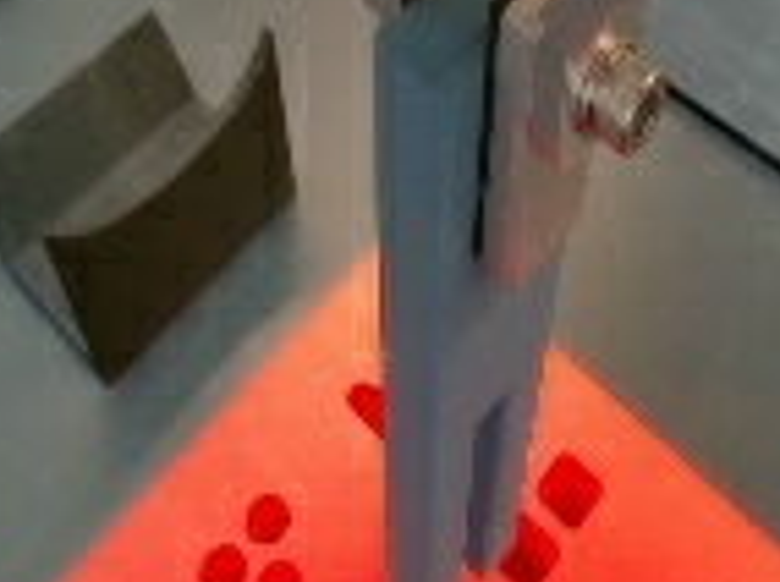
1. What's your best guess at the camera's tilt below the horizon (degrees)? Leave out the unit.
49
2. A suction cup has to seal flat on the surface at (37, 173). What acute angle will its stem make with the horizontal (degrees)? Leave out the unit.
34
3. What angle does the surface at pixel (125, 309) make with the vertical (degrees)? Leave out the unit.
1
